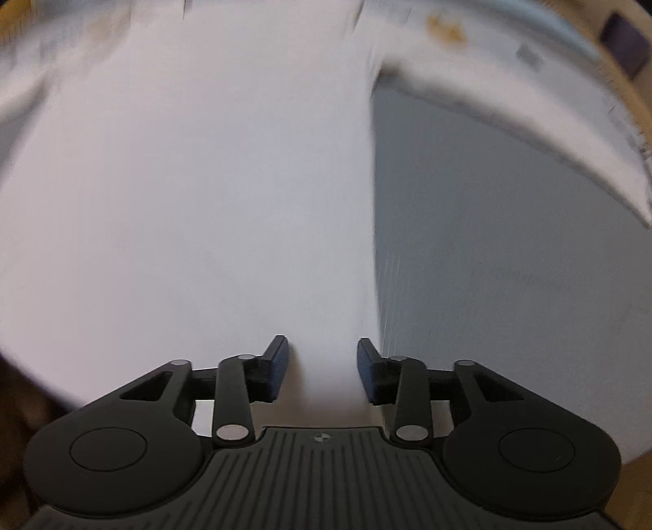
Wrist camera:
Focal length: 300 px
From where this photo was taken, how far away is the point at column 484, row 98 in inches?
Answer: 11.3
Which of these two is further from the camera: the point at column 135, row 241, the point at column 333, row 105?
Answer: point at column 333, row 105
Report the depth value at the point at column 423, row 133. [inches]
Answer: 10.1
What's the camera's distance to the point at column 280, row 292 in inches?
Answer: 7.4
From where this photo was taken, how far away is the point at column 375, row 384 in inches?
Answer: 3.8
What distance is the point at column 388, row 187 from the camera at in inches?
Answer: 9.2
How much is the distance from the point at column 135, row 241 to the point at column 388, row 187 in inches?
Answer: 8.0
